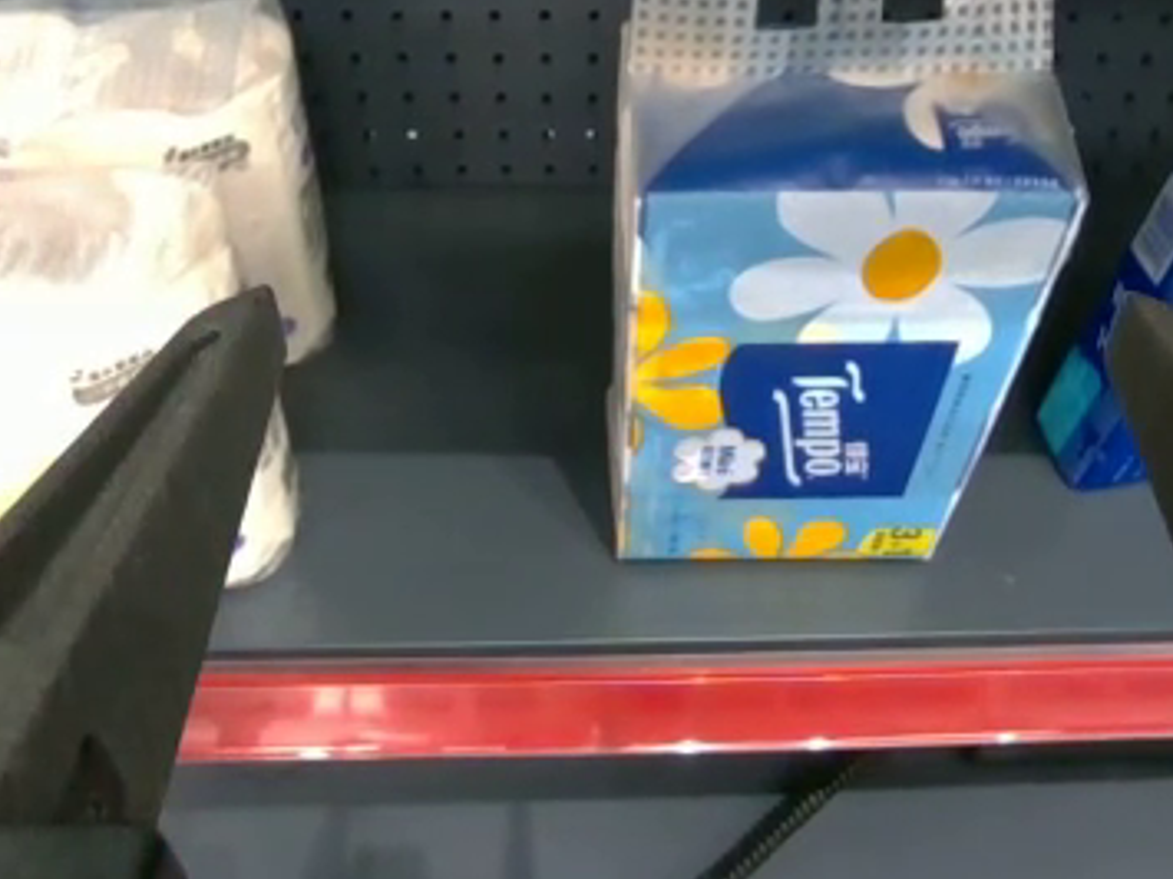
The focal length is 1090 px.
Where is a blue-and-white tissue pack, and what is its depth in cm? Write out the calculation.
Pixel: (850, 166)
Edge pixels: (619, 218), (1078, 218)
Size in pixels = 1078 - 619 = 459 px
Physical size ~ 13.8 cm
Distance from the camera = focal length * physical size / size in pixels = 1090 * 13.8 / 459 = 32.8 cm
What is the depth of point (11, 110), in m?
0.416
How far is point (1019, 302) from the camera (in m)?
0.349
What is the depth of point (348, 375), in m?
0.526
